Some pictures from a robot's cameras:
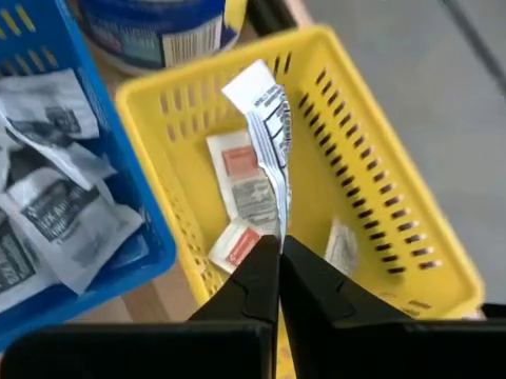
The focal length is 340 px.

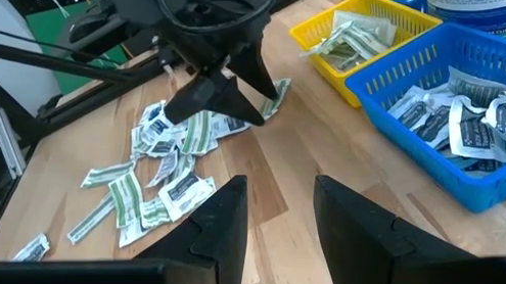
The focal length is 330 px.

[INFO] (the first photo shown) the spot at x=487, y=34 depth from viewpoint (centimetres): 147
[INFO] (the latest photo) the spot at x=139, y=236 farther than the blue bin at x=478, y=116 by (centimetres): 11
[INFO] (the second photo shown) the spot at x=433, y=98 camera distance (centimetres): 28
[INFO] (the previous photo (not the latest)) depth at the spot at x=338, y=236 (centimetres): 19
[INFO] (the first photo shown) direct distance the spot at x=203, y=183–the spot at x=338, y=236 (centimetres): 8
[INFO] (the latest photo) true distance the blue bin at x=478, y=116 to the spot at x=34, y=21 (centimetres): 382
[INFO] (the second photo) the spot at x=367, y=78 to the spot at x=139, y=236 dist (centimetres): 28
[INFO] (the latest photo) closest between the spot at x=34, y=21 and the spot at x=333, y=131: spot at x=333, y=131
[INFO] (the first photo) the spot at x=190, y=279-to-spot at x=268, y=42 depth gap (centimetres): 3
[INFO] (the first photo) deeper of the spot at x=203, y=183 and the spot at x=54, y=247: spot at x=203, y=183
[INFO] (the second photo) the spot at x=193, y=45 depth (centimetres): 33
